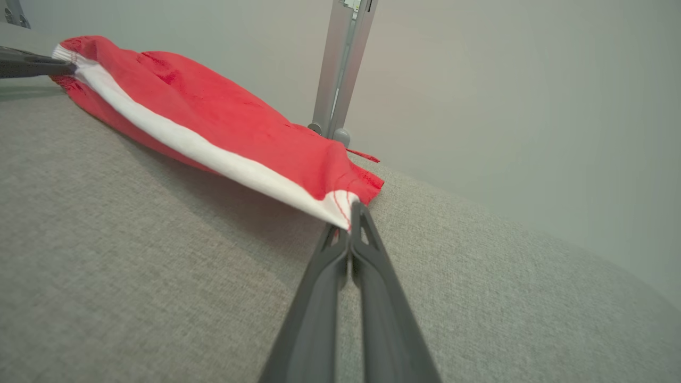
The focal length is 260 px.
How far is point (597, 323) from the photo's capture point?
17.6 centimetres

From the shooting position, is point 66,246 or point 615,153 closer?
point 66,246

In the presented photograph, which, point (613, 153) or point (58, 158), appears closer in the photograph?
point (58, 158)

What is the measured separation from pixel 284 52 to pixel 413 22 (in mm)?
249

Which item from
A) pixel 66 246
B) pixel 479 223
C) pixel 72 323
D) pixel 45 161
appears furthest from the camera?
pixel 479 223

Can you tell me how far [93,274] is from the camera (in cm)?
11.3

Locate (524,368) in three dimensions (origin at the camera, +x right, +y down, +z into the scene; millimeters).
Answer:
(95, 92, 134)

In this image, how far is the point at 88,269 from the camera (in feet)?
0.373

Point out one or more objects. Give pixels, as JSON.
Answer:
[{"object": "metal post", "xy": [340, 69]}, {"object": "garment", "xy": [213, 117]}]

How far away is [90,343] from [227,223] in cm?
7.6

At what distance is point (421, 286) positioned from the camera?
0.511 ft

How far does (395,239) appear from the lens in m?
0.181

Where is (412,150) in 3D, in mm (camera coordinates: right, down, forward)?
(148, -86, 550)

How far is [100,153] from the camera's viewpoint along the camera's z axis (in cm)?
16.9

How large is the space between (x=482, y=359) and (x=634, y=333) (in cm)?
15.0

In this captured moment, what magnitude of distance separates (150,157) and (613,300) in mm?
367

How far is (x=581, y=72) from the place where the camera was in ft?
1.272

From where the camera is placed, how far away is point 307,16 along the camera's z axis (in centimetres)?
47.1
